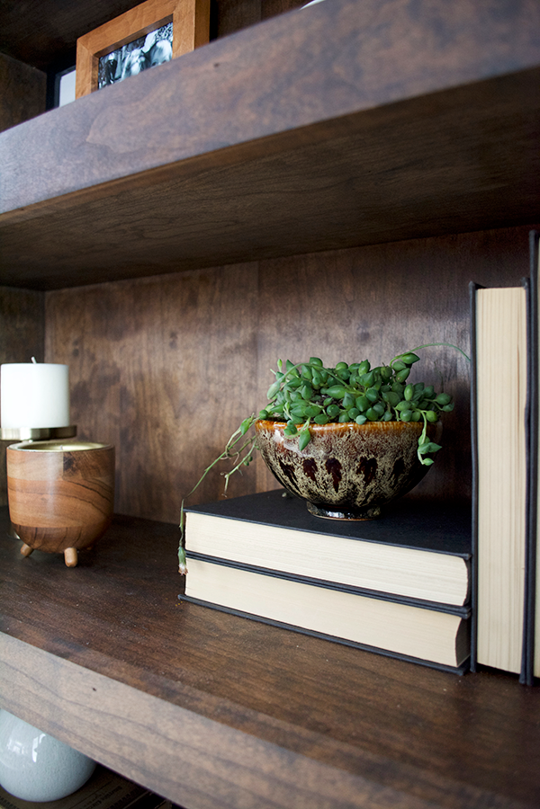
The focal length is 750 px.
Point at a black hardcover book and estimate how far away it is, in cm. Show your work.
Location: (499, 475)
Endpoints: (499, 667), (502, 289)
Apparent size = sqrt((502 - 499)^2 + (667 - 289)^2) = 378 px
True size ≈ 21.8 cm
Distance from the camera = focal length * true size / apparent size = 750 * 21.8 / 378 = 43.3 cm
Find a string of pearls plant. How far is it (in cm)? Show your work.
Location: (335, 404)
Endpoints: (184, 499), (467, 359)
Apparent size = sqrt((467 - 184)^2 + (499 - 359)^2) = 316 px
True size ≈ 21.7 cm
Distance from the camera = focal length * true size / apparent size = 750 * 21.7 / 316 = 51.5 cm
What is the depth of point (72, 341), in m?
0.91
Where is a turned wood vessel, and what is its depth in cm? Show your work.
Location: (60, 494)
Endpoints: (63, 442), (66, 564)
Apparent size = sqrt((66 - 63)^2 + (564 - 442)^2) = 122 px
True size ≈ 10.1 cm
Distance from the camera = focal length * true size / apparent size = 750 * 10.1 / 122 = 62.1 cm
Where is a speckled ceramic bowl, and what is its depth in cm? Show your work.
Location: (346, 465)
Endpoints: (265, 461), (429, 466)
Apparent size = sqrt((429 - 265)^2 + (466 - 461)^2) = 164 px
True size ≈ 11.1 cm
Distance from the camera = focal length * true size / apparent size = 750 * 11.1 / 164 = 50.8 cm
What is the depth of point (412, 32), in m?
0.36
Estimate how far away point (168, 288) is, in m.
0.81
